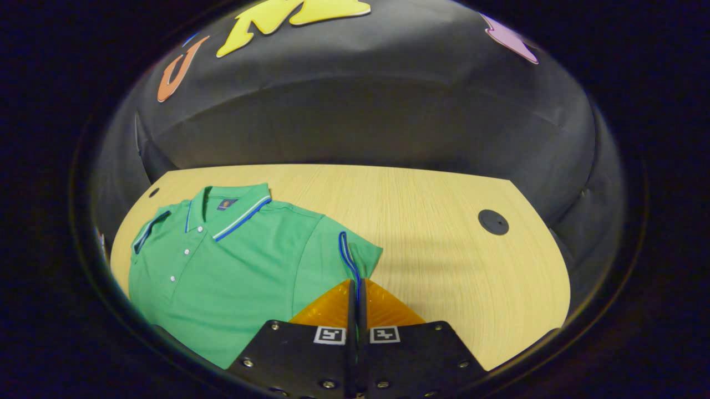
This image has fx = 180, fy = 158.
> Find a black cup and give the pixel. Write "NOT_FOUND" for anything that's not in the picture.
NOT_FOUND
> Locate the wooden counter with one point. Write "NOT_FOUND" for anything that's not in the picture.
(x=444, y=233)
